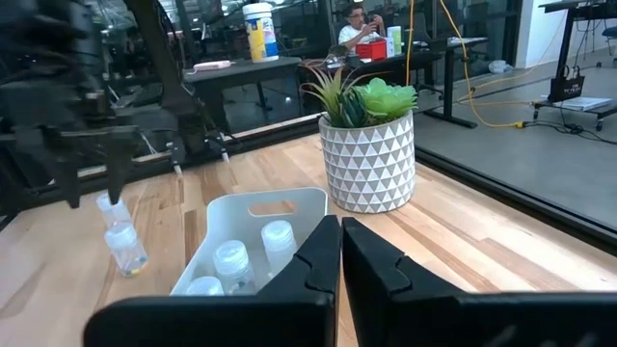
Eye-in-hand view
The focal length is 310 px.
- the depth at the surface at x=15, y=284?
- 16.2 in
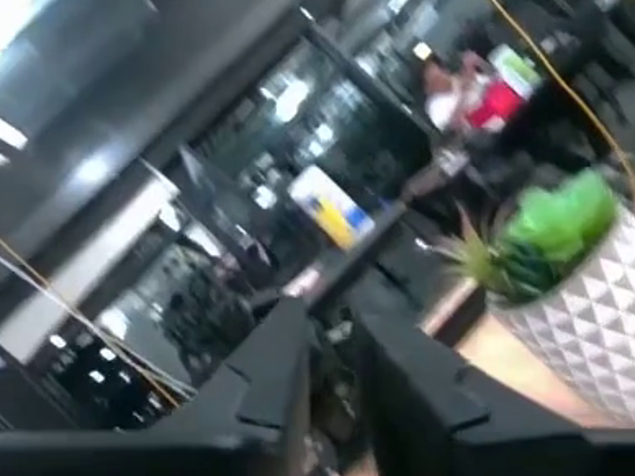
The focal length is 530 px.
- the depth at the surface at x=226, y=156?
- 146.5 in
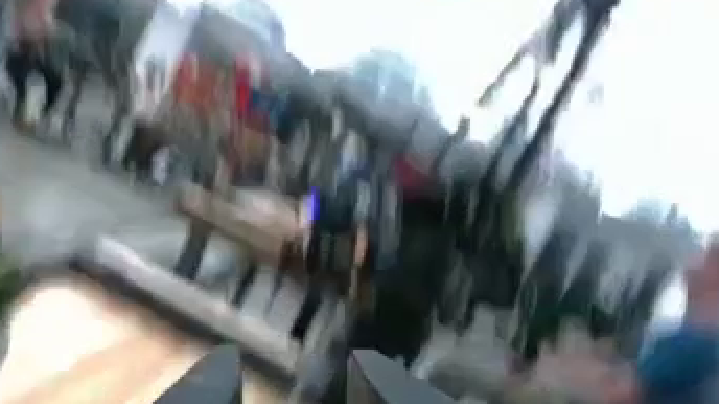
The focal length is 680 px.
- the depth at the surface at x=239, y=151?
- 158.6 in
